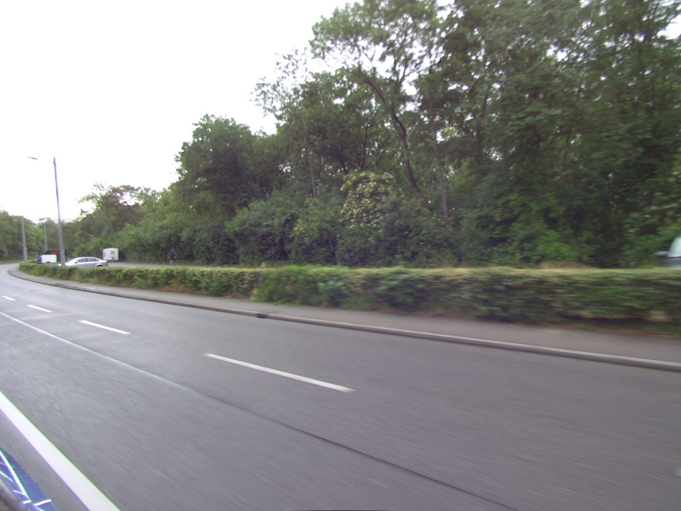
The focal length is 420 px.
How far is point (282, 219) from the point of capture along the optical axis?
32245mm

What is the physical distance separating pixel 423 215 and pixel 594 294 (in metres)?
18.9

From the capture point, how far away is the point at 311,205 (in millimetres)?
30708

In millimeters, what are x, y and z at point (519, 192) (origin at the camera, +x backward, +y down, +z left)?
(-21831, -3174, -9252)

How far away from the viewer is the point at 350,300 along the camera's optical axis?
1087 cm

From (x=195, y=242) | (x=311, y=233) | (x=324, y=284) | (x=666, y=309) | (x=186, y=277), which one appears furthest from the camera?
(x=195, y=242)

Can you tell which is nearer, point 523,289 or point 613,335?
point 613,335

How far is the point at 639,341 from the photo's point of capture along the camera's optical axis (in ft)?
21.0

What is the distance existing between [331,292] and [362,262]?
16.4 meters

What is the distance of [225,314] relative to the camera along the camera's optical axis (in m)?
11.8

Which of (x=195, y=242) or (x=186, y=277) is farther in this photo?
(x=195, y=242)

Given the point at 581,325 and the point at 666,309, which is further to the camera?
the point at 581,325

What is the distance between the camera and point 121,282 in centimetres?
2217

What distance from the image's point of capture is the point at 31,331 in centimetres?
927

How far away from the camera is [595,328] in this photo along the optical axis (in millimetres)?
7130

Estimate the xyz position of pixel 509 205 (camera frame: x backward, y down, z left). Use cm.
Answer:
(-2145, -247, -856)

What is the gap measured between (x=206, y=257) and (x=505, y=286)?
161 ft

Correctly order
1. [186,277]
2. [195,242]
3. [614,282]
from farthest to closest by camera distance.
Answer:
[195,242], [186,277], [614,282]

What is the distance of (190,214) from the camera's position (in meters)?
65.1

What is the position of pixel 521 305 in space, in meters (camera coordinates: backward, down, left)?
(-7.94, 0.92, -3.40)

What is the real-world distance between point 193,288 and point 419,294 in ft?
33.1

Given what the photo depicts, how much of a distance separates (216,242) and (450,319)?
4298cm

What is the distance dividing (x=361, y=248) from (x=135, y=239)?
185 feet
